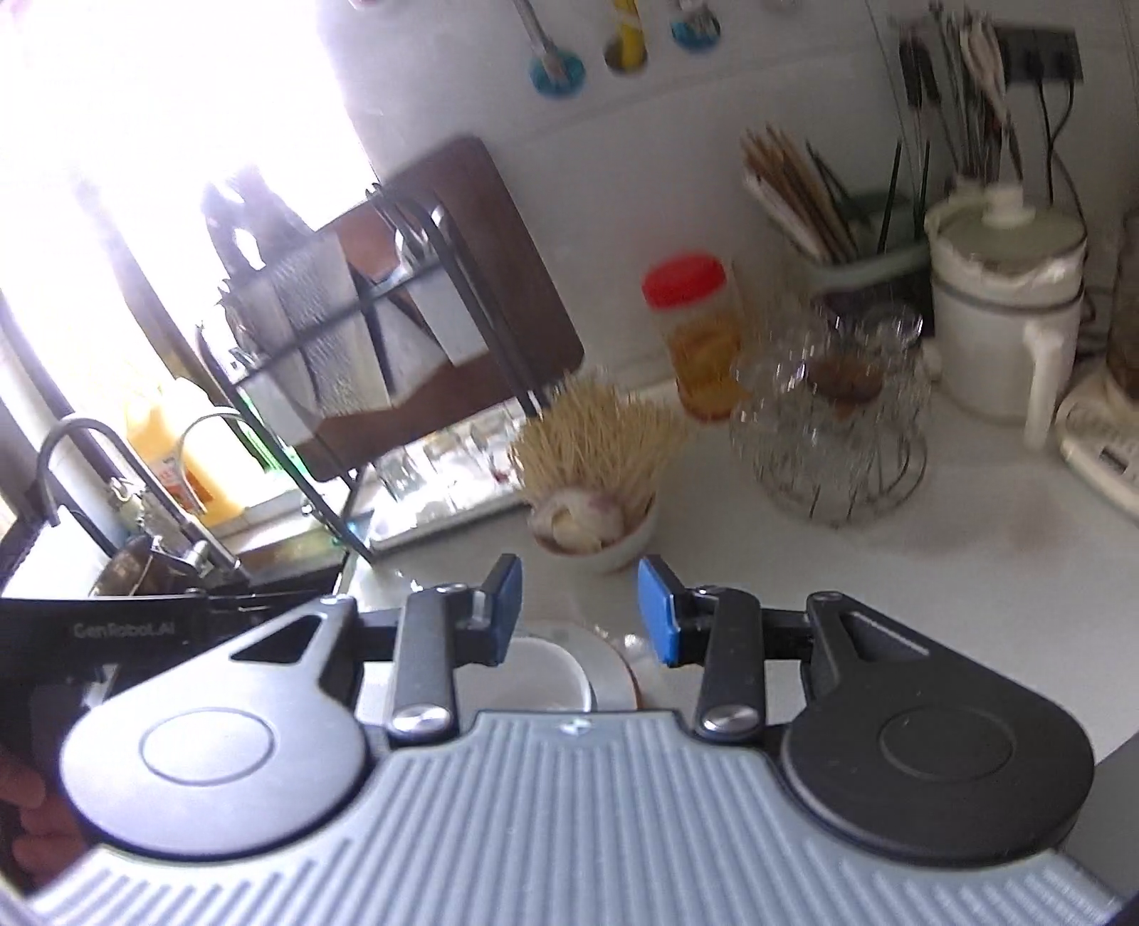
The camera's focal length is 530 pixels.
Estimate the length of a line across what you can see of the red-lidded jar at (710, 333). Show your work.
Actual size ≈ 8.4 cm
Edges: (668, 349), (741, 323)
Size in the image = sqrt((741 - 668)^2 + (349 - 323)^2) = 77 px
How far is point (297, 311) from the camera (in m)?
0.443
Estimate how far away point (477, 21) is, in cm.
40.8
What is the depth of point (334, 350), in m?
0.472
